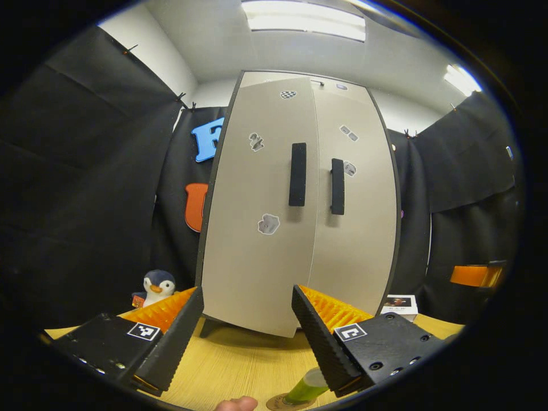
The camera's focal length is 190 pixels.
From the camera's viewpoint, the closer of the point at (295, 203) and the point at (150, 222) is the point at (295, 203).
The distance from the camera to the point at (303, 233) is 0.344 m.
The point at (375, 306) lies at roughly 0.374 m from the camera.
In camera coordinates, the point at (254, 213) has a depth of 0.388 m.
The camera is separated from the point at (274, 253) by 0.354 m.
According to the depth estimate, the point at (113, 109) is 0.460 m from the camera.
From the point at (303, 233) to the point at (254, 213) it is 0.116 m.
